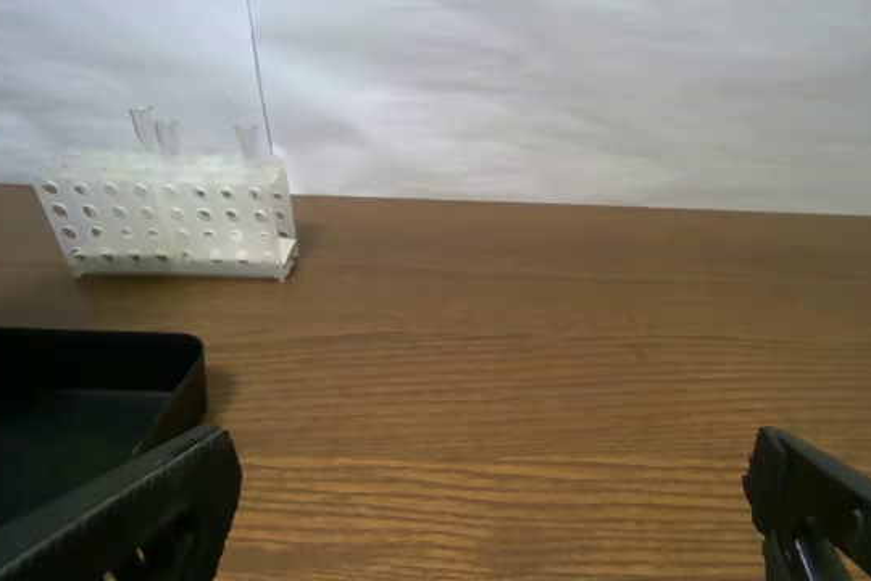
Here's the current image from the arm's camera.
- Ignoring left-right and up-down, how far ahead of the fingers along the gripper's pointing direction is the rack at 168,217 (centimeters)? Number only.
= 32.9
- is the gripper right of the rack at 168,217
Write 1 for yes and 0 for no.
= 1
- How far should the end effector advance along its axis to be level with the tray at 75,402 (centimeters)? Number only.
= 17.7
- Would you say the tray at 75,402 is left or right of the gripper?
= left
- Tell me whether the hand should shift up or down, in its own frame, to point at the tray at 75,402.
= down
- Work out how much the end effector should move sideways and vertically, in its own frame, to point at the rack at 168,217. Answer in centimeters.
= 26.9 to the left, 7.3 down
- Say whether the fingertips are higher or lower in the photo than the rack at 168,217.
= lower
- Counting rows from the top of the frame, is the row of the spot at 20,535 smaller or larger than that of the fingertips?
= larger
